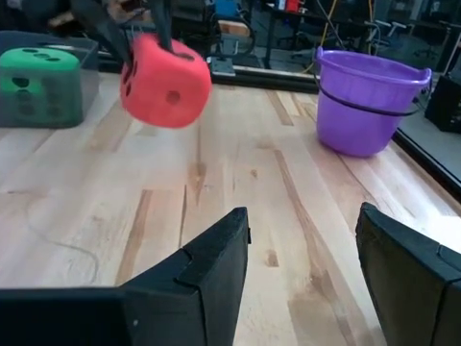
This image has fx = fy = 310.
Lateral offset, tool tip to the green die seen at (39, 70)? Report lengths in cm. Lining my fingers up with the green die seen at (39, 70) takes a sideways move of 29.7 cm left.
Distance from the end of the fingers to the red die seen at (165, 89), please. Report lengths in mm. Straight-line range from the fingertips to the red die seen at (165, 89): 274 mm.
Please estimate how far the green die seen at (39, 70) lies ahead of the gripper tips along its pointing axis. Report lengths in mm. Along where the gripper points, the separation between its tips and the green die seen at (39, 70) is 295 mm.
